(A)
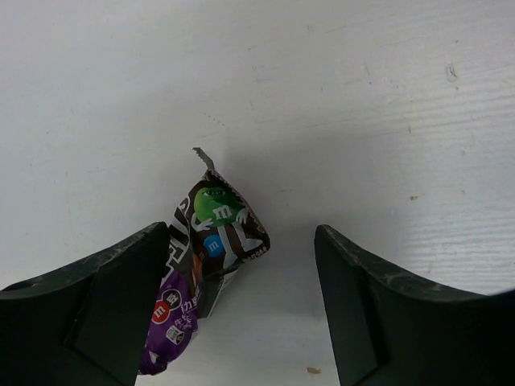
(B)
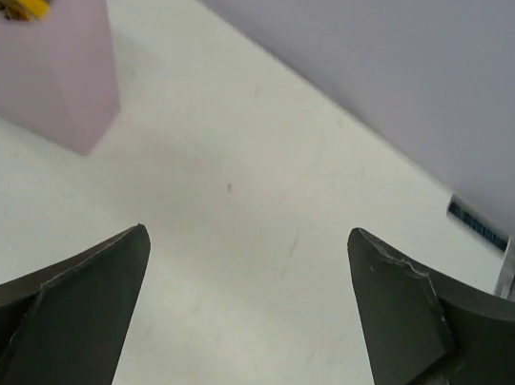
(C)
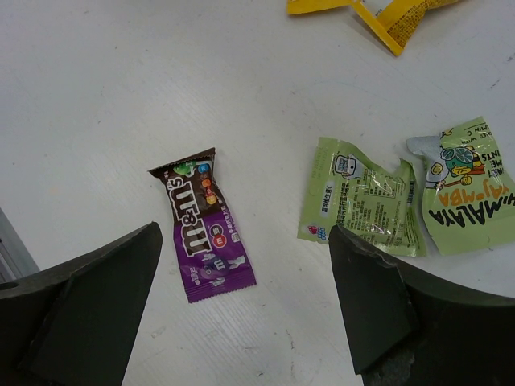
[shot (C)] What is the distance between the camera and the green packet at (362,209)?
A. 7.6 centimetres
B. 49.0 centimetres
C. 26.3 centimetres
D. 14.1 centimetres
C
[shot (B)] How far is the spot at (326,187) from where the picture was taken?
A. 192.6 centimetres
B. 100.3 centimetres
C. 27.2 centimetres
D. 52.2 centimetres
D
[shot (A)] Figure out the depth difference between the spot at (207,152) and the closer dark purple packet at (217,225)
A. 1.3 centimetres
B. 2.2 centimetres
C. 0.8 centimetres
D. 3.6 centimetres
D
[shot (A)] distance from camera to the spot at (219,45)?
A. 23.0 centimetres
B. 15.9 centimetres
B
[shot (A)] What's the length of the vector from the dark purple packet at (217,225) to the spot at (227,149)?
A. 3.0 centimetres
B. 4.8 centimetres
B
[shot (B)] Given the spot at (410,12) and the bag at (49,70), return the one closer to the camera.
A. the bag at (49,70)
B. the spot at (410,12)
A
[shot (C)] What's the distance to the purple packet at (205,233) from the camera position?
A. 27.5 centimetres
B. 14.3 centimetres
A
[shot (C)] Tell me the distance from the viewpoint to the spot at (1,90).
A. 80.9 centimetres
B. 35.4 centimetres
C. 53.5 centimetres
B
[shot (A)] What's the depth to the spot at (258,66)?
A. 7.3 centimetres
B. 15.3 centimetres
B
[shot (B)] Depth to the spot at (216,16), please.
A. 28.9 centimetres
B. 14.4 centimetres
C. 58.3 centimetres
C
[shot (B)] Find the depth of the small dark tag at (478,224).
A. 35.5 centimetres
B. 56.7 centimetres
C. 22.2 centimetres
B
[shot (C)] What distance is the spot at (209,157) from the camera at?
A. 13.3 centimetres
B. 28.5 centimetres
B
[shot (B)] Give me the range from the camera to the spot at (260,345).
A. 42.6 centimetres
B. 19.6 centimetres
A
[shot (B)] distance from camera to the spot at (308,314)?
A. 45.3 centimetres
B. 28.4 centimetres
A
